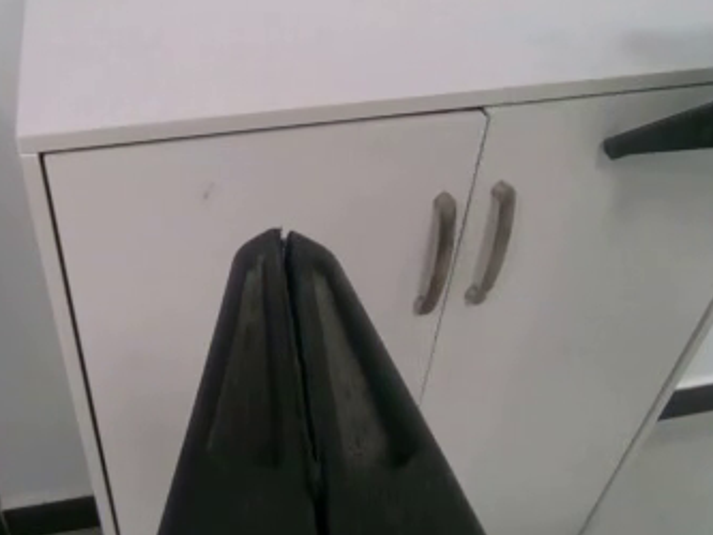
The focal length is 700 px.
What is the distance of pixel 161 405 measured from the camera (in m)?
0.452

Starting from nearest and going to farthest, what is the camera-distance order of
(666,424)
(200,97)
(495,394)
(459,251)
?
1. (200,97)
2. (459,251)
3. (495,394)
4. (666,424)

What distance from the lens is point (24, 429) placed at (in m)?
0.801

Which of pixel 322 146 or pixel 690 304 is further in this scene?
pixel 690 304

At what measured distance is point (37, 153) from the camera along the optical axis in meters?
0.316

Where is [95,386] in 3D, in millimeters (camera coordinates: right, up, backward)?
(-161, -74, -417)

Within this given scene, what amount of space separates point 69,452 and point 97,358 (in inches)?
20.83

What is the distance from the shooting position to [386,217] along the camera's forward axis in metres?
0.420

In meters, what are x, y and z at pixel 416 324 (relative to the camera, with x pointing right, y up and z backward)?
(0.038, -0.038, -0.491)

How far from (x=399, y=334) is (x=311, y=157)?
0.164m

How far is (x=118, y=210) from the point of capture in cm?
35.0

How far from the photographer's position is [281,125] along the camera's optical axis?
35.7 cm

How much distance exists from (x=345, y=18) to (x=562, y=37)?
135mm

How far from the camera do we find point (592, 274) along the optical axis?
52.2 cm

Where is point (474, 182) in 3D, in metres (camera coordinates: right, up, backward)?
(0.065, 0.048, -0.429)

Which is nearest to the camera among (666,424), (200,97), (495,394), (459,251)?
(200,97)

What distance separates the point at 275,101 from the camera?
360mm

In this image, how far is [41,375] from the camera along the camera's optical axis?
0.758m

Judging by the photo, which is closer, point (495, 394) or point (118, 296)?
point (118, 296)

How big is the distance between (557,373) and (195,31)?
0.374 meters

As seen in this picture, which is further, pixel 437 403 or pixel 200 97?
pixel 437 403

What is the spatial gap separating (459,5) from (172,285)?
0.934 ft
